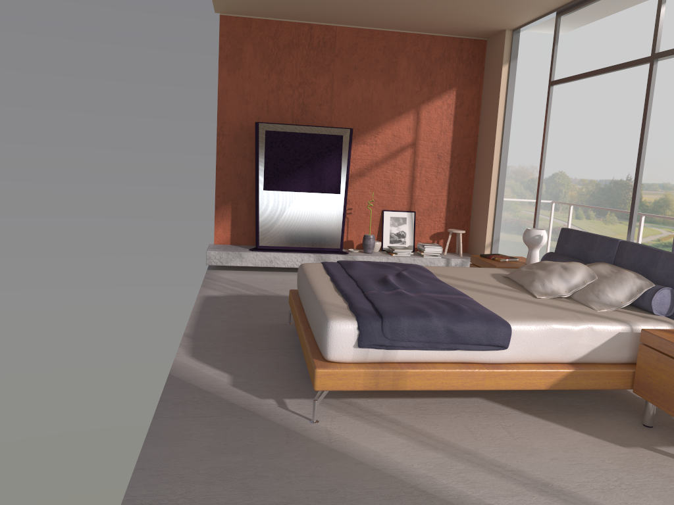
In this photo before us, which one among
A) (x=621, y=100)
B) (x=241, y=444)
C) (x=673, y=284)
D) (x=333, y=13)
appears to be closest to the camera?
(x=241, y=444)

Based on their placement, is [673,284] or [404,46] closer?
[673,284]

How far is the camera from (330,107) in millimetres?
7592

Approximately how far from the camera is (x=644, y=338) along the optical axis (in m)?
3.34

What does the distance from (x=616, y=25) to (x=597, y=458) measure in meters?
22.6

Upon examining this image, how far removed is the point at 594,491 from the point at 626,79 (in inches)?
880

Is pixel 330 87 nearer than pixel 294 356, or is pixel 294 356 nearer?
pixel 294 356

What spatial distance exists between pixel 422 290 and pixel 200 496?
198cm

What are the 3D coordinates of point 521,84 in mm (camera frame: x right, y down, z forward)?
(7397, -6738, 23387)

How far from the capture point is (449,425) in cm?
325

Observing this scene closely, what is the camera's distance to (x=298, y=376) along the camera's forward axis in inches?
152

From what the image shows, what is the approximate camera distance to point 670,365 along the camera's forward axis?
3.13 m

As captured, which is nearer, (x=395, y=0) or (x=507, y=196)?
(x=395, y=0)

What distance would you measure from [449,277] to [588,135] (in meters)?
20.3

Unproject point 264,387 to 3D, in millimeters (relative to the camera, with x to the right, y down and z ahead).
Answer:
(-454, 844, 3642)

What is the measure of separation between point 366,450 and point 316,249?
4.59m

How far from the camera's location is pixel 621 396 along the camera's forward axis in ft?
12.6

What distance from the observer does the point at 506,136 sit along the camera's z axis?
7380 mm

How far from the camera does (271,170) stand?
23.6ft

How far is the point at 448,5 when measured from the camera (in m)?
6.29

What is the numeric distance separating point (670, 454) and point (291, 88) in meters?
5.91

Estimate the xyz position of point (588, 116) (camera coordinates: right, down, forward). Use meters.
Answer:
(9.60, -5.21, 22.25)

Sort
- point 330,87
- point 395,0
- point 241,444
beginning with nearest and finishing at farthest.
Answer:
point 241,444
point 395,0
point 330,87
